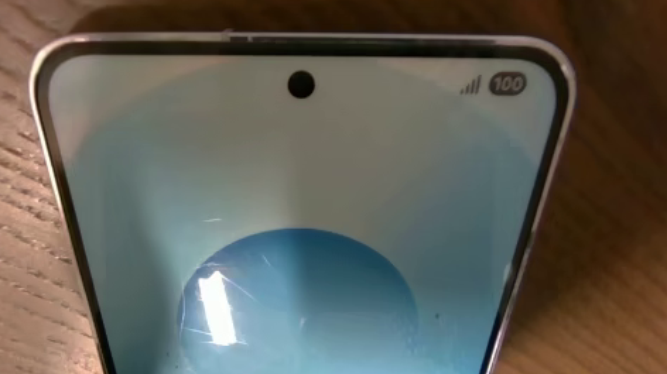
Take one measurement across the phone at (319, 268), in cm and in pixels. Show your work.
Actual size ≈ 7.2 cm
Edge pixels: (78, 268), (522, 268)
Apparent size = 522 - 78 = 444 px
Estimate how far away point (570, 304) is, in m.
0.096
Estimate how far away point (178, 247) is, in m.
0.071
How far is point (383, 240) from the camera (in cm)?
7.0
